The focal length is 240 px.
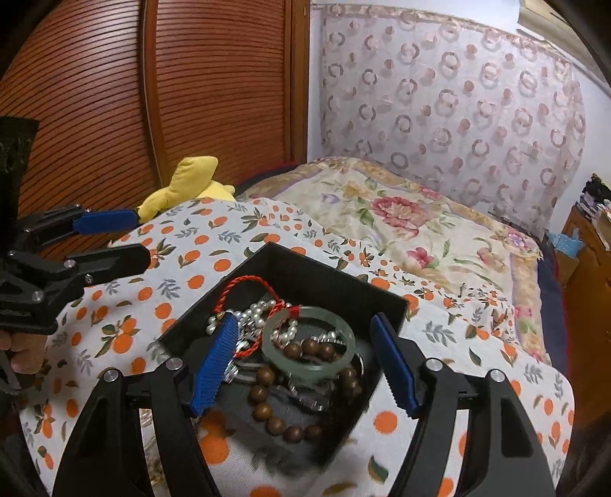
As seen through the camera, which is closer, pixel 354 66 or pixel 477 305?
pixel 477 305

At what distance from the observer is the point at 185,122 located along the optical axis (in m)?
0.660

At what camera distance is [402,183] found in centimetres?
114.1

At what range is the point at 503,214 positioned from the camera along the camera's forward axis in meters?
1.355

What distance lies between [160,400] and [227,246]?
24.8 centimetres

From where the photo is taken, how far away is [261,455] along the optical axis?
11.9cm

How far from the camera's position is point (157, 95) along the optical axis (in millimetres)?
512

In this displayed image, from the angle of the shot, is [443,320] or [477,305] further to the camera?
[477,305]

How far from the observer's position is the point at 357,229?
81.0 centimetres

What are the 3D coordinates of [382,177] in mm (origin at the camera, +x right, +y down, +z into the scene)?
(418, -431, 1162)

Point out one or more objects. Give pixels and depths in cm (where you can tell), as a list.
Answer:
- red cord [244, 285]
- pale green bangle [344, 359]
- brown wooden bead bracelet [267, 398]
- black open box [306, 275]: 19.5 cm

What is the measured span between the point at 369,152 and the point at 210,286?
6.485 ft

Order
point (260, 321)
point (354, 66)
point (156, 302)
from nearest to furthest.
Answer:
1. point (260, 321)
2. point (156, 302)
3. point (354, 66)

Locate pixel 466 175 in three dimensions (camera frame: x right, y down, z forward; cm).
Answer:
(126.4, -64.5, 143.0)

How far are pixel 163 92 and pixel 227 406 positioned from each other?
86.2 centimetres

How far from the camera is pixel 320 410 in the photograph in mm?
140

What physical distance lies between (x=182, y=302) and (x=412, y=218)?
0.907 metres

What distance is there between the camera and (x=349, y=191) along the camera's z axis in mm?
1020
